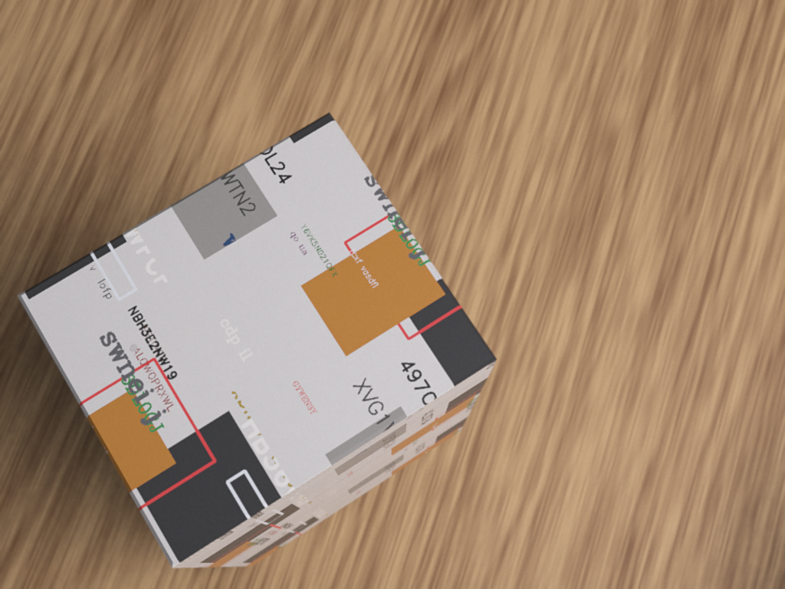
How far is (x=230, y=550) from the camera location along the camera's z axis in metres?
0.25

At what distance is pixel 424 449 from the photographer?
0.32 metres

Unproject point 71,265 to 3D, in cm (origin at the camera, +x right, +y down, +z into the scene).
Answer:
(-7.0, -0.6, 22.7)

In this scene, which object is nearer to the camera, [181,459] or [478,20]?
[181,459]

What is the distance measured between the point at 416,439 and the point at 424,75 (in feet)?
0.51

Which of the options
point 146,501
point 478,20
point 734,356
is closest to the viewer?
point 146,501

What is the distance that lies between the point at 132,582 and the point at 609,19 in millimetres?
258

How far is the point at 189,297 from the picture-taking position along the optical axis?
8.85 inches

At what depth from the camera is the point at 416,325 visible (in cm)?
22.3

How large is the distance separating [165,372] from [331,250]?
4.4 cm

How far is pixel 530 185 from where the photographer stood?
365 mm

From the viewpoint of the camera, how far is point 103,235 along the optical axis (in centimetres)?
36.0

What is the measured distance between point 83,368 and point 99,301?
0.049 feet

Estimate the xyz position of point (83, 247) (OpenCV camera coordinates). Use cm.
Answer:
(-10.7, -1.6, 35.9)

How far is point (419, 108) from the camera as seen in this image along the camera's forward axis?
37.2cm

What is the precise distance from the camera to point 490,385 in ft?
1.14

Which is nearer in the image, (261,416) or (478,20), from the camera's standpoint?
(261,416)

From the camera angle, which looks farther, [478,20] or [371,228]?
[478,20]

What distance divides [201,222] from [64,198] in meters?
0.15

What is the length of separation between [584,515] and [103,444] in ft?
0.58

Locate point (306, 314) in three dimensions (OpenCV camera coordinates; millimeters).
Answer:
(-19, 4, 224)

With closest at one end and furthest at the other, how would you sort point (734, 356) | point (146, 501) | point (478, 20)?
point (146, 501)
point (734, 356)
point (478, 20)

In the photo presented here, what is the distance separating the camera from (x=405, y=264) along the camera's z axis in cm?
22.7
